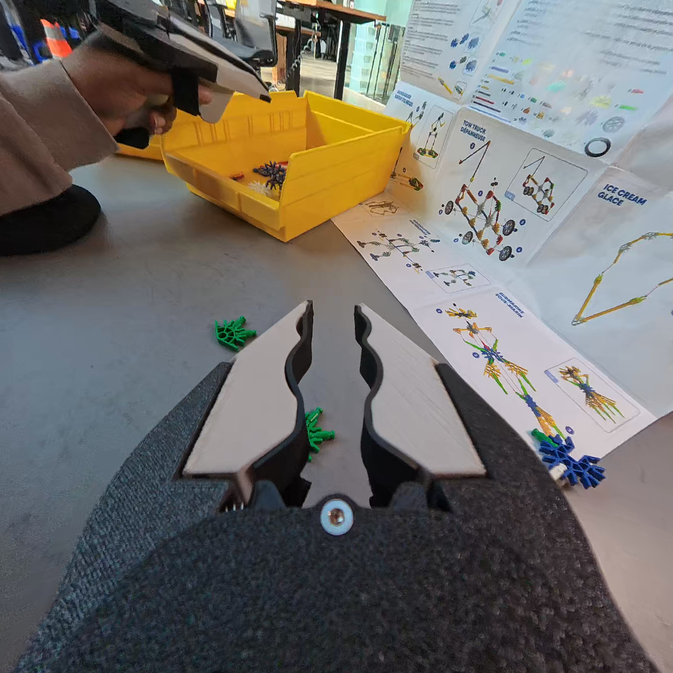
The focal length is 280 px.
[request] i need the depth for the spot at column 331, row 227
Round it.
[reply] about 40 cm
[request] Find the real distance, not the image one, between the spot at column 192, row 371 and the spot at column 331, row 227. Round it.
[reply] about 28 cm
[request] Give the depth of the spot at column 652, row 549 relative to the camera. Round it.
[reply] about 18 cm
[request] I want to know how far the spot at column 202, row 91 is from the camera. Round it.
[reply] about 29 cm
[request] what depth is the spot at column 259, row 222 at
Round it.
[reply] about 35 cm
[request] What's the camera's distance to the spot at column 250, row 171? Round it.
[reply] about 47 cm
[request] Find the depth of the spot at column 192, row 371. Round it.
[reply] about 22 cm
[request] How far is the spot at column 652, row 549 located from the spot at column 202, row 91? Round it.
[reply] about 53 cm
